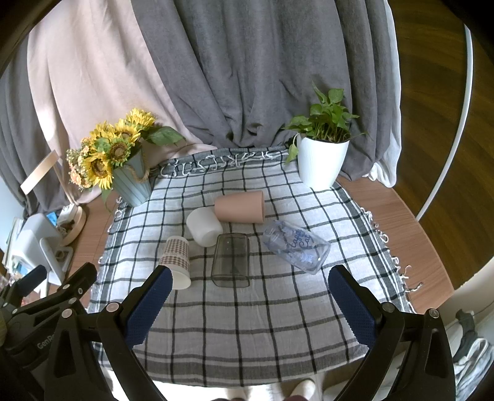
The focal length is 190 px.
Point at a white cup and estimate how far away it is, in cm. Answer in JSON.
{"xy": [204, 227], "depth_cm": 37.0}
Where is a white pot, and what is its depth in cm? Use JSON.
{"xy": [320, 159], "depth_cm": 42.6}
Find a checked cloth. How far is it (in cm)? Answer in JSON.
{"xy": [282, 328], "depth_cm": 27.6}
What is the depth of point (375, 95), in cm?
32.8
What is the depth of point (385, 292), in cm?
28.3
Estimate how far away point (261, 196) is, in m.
0.398
